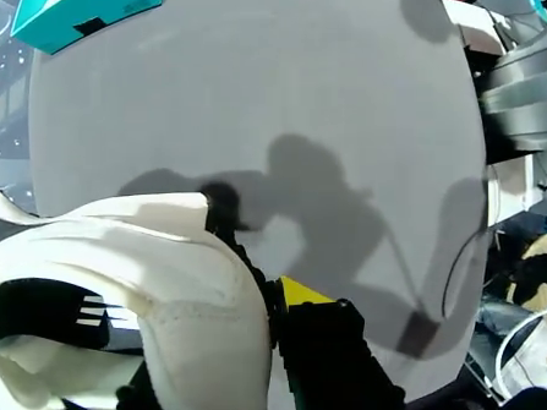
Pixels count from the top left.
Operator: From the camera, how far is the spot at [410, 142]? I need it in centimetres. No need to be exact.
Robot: 40 centimetres.
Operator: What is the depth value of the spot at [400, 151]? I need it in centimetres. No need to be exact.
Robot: 40 centimetres.
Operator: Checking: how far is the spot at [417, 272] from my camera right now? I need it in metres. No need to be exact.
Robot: 0.43 metres.
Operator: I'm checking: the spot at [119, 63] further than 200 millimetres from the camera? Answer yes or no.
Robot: Yes.
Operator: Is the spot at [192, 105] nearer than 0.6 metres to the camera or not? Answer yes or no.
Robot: Yes.
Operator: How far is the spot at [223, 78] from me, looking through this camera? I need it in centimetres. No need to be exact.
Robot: 38 centimetres.
